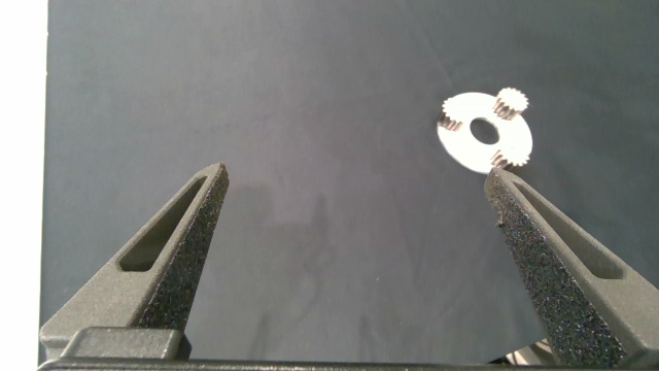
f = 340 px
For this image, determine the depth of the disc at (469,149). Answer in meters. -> Roughly 0.475 meters.
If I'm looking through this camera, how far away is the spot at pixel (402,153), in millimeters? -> Approximately 466 millimeters.
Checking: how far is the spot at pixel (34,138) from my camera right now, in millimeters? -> Maybe 422 millimeters.
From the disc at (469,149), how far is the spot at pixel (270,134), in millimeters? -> It comes to 281 millimeters.
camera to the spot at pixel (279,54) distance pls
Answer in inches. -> I'd estimate 20.7 inches.
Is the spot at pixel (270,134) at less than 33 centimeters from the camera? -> No
